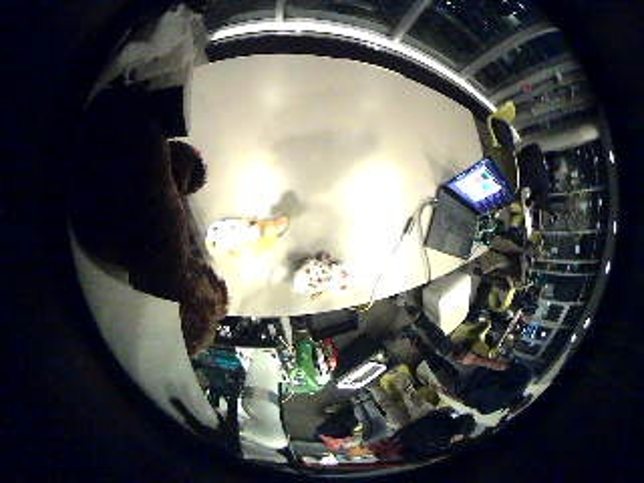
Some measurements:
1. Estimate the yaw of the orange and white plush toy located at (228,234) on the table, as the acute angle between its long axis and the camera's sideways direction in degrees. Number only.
3
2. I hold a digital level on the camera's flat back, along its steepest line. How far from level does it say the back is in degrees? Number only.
14
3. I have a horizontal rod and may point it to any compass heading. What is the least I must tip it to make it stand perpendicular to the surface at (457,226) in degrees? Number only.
89
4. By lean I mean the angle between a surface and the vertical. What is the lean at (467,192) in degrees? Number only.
20
